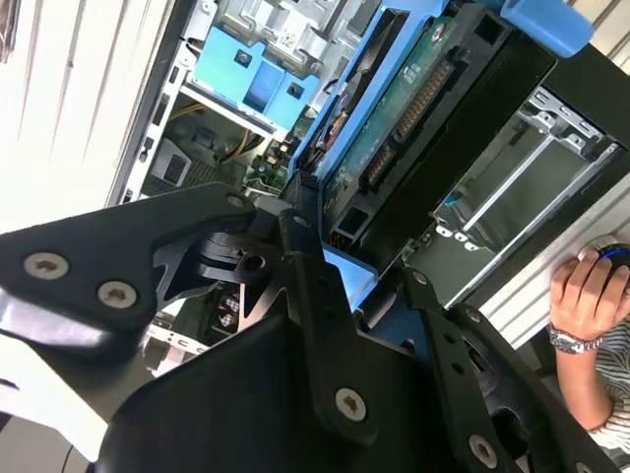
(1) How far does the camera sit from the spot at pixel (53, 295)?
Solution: The spot at pixel (53, 295) sits about 0.062m away.
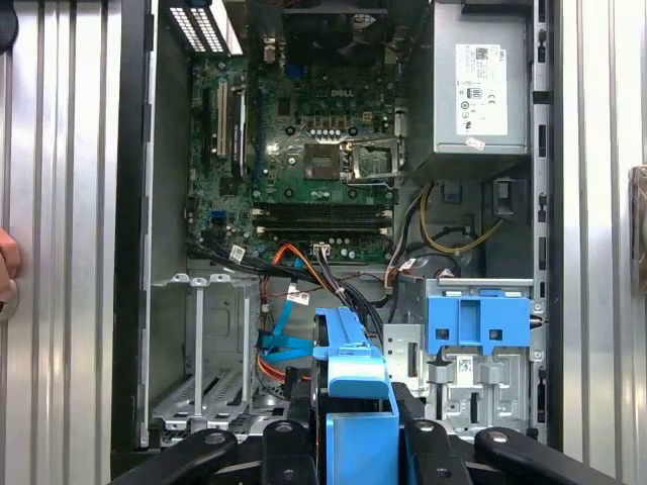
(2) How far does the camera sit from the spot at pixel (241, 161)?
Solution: The spot at pixel (241, 161) sits about 0.406m away.
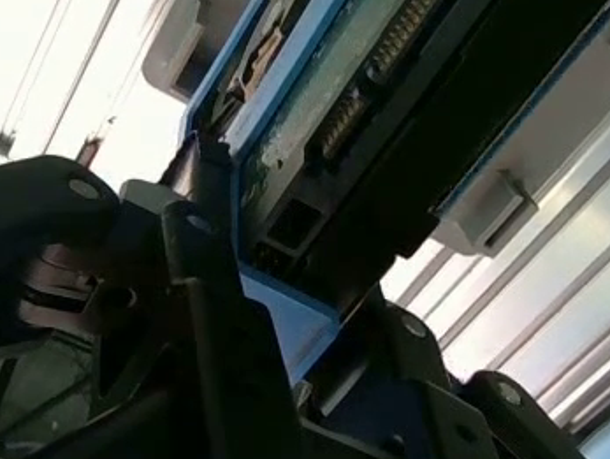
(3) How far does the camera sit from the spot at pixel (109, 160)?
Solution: The spot at pixel (109, 160) sits about 0.359m away.
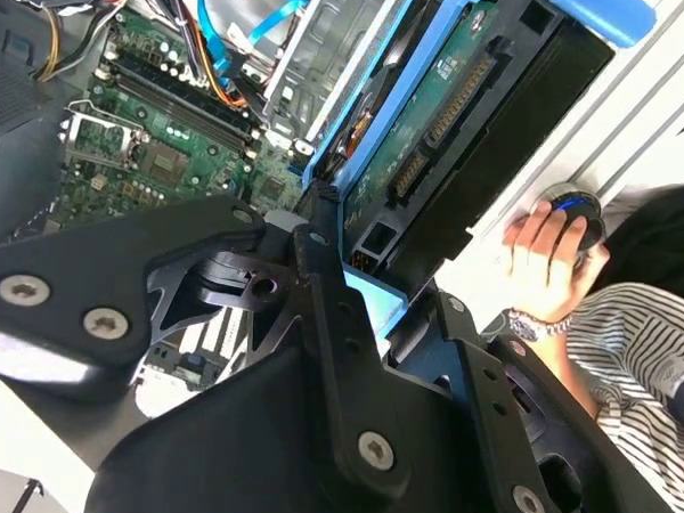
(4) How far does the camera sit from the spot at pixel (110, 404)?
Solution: The spot at pixel (110, 404) sits about 0.066m away.
